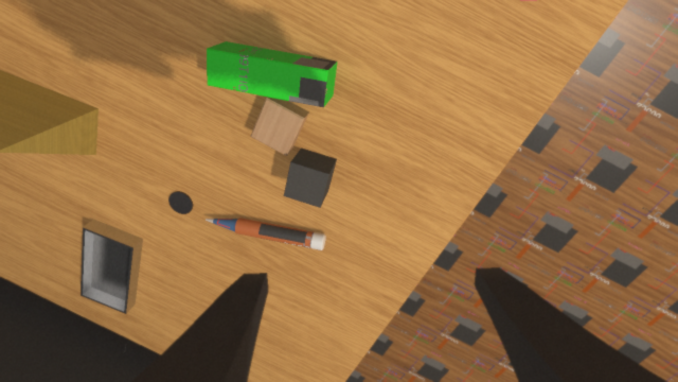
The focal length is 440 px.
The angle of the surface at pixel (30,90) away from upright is 0°.
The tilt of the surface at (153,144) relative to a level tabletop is 0°.
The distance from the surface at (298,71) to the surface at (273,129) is 5 cm.
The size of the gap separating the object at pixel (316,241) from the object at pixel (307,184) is 4 cm.
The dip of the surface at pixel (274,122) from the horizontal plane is 0°.
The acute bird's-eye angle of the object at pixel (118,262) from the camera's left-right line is 72°.
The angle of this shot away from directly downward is 29°.
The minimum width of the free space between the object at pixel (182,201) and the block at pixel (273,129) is 9 cm.
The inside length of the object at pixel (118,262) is 8 cm.
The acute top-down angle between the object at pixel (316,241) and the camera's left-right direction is 5°.
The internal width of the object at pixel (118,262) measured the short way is 4 cm.
